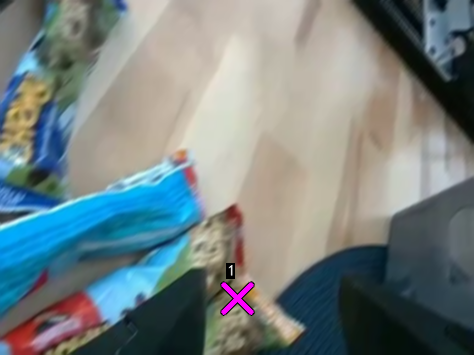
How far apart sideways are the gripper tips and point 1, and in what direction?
1.1cm left
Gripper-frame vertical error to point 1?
4.1cm down
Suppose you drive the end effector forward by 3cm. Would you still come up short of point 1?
yes
